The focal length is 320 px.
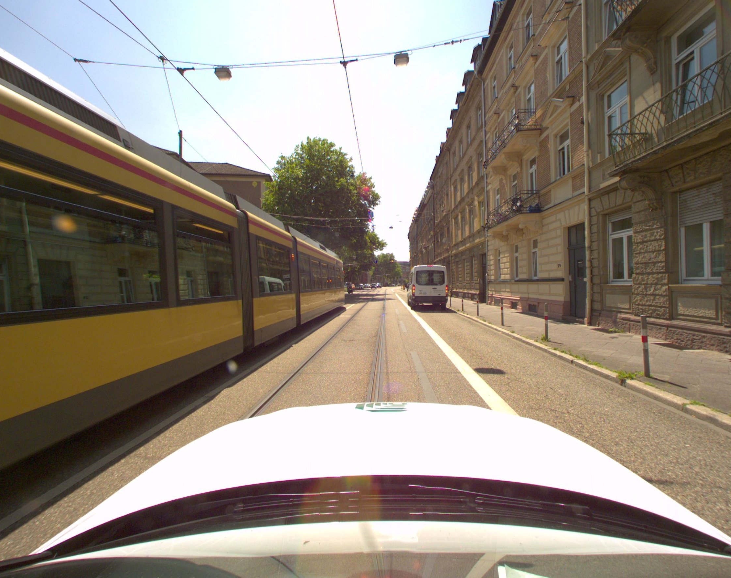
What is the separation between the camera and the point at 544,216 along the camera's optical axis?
12532 millimetres

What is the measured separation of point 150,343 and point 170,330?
0.35 m

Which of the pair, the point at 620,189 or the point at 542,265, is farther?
the point at 542,265

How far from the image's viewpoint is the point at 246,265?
6186 mm

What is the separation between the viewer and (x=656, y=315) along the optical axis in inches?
292

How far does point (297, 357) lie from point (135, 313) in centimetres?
369

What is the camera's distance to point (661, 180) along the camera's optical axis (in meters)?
7.11

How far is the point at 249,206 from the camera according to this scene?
23.2ft

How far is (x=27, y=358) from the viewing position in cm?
246

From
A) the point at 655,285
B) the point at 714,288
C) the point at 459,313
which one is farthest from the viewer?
the point at 459,313

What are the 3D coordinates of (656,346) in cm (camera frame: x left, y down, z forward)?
(-623, 122, 659)

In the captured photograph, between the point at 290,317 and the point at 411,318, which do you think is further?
the point at 411,318

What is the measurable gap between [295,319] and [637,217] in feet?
31.1

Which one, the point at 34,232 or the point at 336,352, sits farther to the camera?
the point at 336,352

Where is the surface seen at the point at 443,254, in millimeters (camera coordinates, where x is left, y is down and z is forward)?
(-8995, -3993, 36181)

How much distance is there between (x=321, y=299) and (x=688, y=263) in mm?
11091

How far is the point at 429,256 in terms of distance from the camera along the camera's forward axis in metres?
47.4

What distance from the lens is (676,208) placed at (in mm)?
7007

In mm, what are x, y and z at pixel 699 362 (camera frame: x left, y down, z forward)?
(-5804, 1259, 5320)

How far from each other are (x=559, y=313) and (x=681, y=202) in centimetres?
556

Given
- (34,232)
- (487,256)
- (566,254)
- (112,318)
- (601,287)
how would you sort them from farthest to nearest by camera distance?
(487,256) > (566,254) > (601,287) > (34,232) > (112,318)

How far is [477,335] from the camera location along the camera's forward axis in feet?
30.2

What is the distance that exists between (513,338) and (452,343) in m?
2.22
